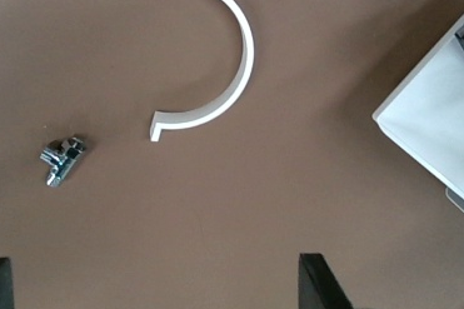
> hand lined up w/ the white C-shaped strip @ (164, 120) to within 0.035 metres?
Yep
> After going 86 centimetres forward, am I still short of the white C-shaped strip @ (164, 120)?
Nope
